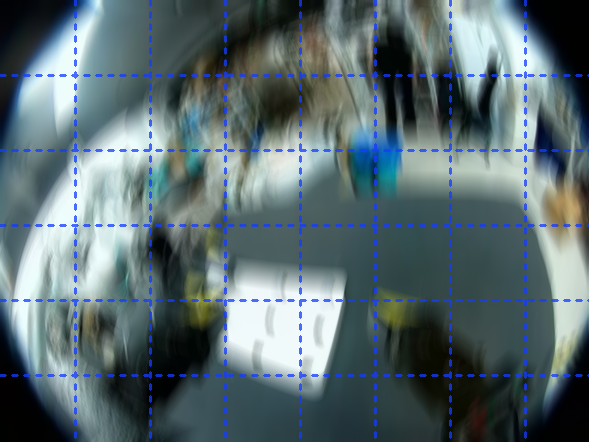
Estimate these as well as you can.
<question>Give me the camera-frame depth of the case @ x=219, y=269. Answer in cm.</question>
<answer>32.7 cm</answer>
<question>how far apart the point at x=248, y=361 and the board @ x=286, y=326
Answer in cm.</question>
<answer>8.4 cm</answer>
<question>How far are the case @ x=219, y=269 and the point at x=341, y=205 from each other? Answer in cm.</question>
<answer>27.3 cm</answer>
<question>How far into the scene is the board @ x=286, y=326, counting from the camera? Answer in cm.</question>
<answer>26.2 cm</answer>
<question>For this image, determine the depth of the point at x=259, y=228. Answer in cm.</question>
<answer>45.7 cm</answer>
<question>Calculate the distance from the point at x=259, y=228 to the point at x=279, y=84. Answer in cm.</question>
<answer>543.0 cm</answer>
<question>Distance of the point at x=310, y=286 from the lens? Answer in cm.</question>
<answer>29.2 cm</answer>
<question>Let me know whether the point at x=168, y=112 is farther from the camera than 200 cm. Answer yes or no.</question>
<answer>yes</answer>
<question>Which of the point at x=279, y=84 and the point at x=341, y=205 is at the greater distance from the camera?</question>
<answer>the point at x=279, y=84</answer>
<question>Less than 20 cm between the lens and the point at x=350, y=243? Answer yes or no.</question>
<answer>no</answer>
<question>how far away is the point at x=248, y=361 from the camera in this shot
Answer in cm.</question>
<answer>24.0 cm</answer>
